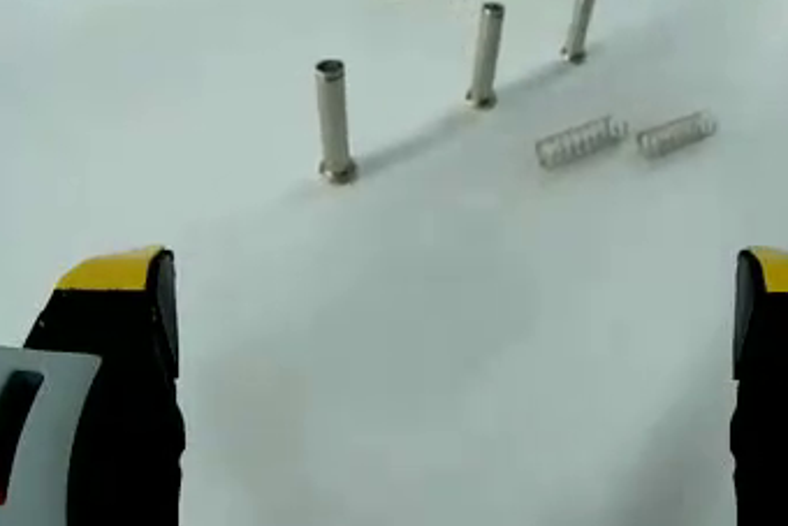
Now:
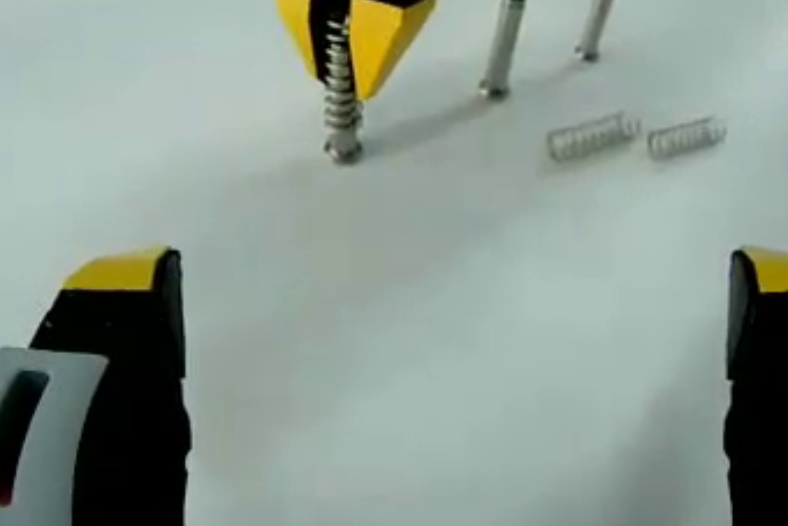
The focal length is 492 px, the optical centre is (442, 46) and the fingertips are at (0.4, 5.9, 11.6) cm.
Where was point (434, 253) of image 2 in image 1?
[429, 267]
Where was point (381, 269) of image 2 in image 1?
[378, 285]
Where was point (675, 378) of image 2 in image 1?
[681, 383]
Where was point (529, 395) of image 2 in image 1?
[526, 400]
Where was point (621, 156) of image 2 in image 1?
[611, 158]
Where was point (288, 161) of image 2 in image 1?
[284, 185]
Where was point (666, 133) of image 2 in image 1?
[656, 131]
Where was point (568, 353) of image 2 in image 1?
[564, 357]
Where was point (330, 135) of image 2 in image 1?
[324, 155]
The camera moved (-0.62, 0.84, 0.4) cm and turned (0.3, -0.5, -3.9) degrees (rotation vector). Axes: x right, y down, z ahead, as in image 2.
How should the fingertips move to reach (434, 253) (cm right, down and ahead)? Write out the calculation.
Match in image 1: (429, 267)
Lens distortion: too large to triangulate
Estimated depth ≈ 17.0 cm
Right of the camera ≈ -0.3 cm
Down from the camera ≈ 7.6 cm
Offset = (right, down, depth) − fingertips = (-0.3, 7.6, 17.0) − (0.4, 5.9, 11.6) = (-0.7, 1.7, 5.4) cm
Is that point where the fingertips would close? no
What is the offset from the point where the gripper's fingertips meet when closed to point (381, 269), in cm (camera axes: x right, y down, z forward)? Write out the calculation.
Match in image 1: (378, 285)
Lens distortion: too large to triangulate
Estimated depth ≈ 16.1 cm
Right of the camera ≈ -2.2 cm
Down from the camera ≈ 7.9 cm
Offset = (right, down, depth) − fingertips = (-2.2, 7.9, 16.1) − (0.4, 5.9, 11.6) = (-2.6, 2.0, 4.5) cm
Is that point where the fingertips would close? no
